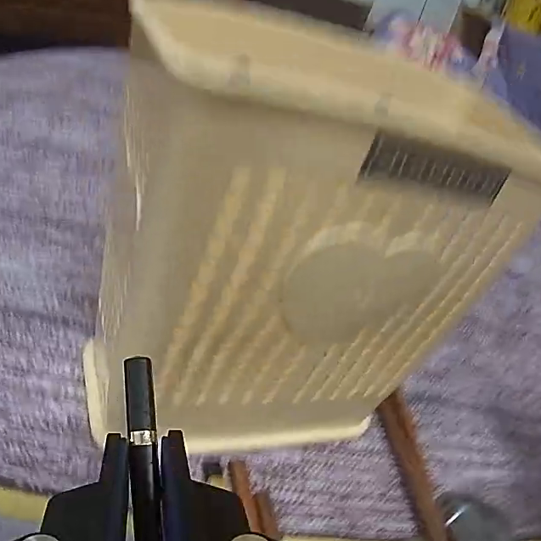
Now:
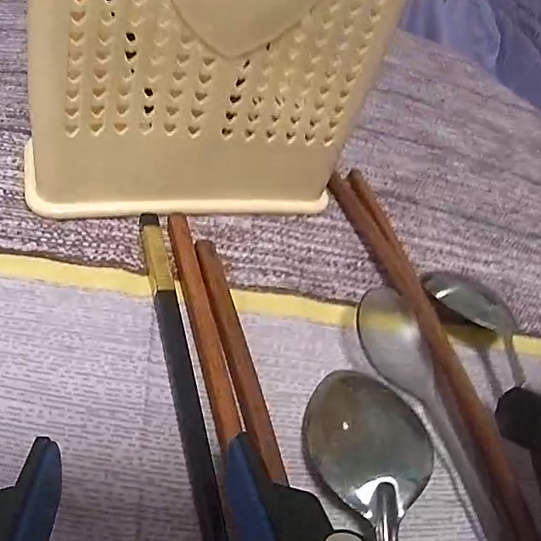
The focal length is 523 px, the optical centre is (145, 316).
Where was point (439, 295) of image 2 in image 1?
[452, 522]
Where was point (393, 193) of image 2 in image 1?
[425, 394]
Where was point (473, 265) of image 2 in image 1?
[486, 472]
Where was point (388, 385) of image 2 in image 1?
out of view
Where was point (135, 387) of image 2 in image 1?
out of view
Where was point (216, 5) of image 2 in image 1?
[323, 312]
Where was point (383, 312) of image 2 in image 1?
out of view
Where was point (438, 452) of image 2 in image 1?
out of view
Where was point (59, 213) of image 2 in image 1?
hidden
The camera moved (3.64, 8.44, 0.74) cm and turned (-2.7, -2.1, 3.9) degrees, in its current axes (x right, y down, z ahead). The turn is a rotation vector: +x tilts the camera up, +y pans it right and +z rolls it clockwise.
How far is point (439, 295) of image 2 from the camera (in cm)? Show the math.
Same point in image 1: (452, 522)
Lens distortion: too large to triangulate
Depth by eye ~ 18.8 cm
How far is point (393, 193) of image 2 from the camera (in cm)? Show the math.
Same point in image 1: (425, 394)
Lens distortion: too large to triangulate
Depth by eye ~ 24.6 cm
